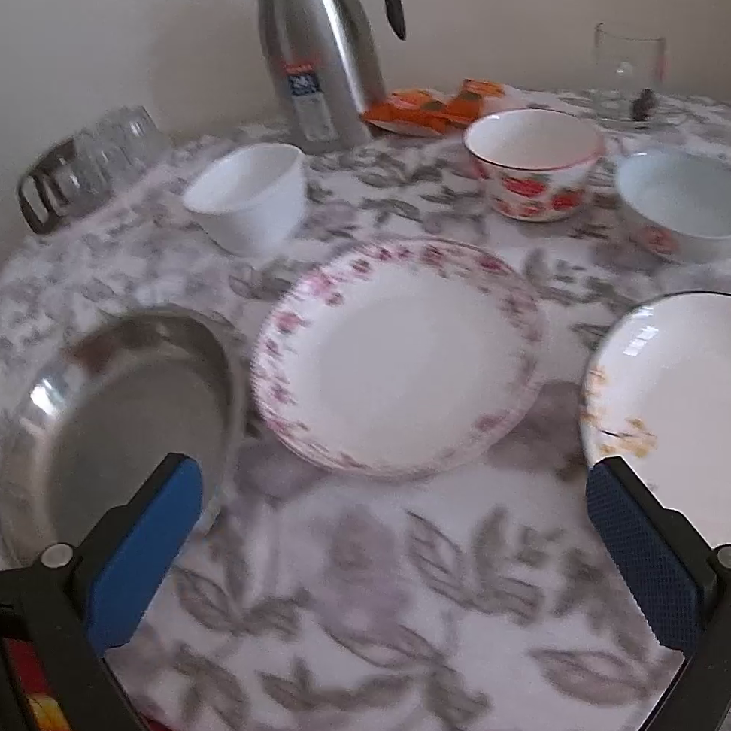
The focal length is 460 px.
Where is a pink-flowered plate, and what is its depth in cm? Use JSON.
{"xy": [398, 349], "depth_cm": 29.6}
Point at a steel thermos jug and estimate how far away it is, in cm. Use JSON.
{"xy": [319, 33], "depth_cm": 41.9}
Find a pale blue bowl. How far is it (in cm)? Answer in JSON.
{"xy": [683, 202], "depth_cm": 30.8}
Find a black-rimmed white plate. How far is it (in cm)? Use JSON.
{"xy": [721, 424], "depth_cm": 21.1}
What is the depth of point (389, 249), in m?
0.334
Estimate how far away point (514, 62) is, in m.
0.552
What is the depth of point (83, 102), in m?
0.654
